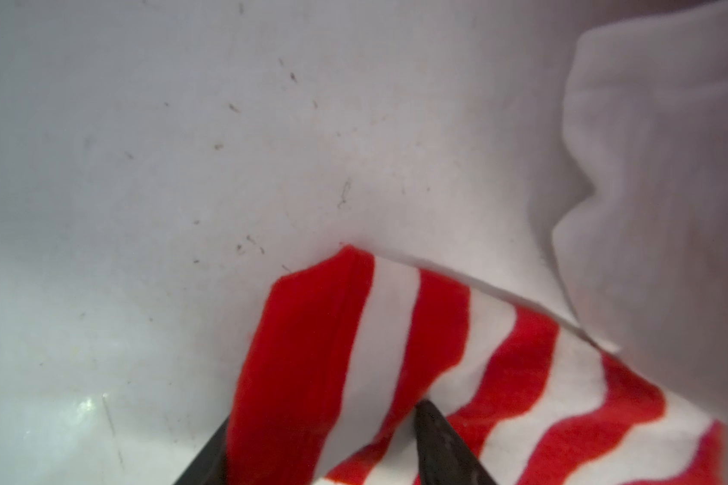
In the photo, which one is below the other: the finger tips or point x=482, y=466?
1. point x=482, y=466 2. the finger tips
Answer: 1.
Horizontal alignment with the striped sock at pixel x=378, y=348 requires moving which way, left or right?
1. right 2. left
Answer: 1.
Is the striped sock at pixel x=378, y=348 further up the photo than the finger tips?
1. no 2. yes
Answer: 2.
